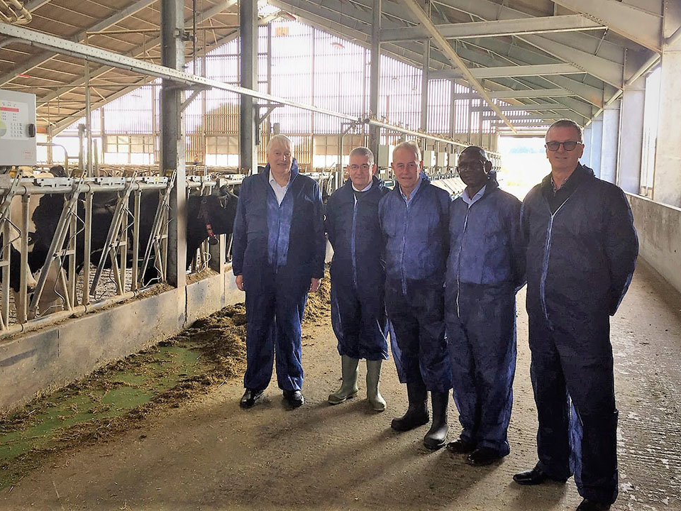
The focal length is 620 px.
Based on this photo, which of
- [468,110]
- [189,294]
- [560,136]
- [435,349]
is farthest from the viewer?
[468,110]

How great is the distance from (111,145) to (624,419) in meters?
27.9

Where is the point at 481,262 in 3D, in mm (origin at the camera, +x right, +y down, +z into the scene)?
(756, 36, 3366)

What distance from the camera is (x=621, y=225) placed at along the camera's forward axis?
287 centimetres

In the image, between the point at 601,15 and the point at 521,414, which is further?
the point at 601,15

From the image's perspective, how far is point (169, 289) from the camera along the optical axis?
232 inches

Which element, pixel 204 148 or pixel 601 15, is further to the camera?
pixel 204 148

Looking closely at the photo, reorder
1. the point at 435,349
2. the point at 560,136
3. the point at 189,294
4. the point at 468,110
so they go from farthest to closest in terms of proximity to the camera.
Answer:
the point at 468,110, the point at 189,294, the point at 435,349, the point at 560,136

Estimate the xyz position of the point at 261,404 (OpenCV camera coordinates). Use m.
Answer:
(-0.55, 1.03, 4.30)

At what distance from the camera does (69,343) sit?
4518mm

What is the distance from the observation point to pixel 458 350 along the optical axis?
11.5 ft

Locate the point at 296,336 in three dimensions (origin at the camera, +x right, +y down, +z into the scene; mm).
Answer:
(-305, 568, 4345)

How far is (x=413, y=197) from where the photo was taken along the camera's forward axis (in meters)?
3.77

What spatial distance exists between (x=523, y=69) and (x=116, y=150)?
19.8 meters

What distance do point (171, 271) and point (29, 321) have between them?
1.84m

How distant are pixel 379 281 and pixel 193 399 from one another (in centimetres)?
156

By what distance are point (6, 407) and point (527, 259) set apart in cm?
331

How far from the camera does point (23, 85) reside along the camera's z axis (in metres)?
22.5

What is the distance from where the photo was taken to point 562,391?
3.13 meters

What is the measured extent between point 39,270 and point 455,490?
483 centimetres

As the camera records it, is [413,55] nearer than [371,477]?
No

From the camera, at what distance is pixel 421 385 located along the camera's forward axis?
3901 millimetres

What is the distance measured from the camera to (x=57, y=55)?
65.0 ft
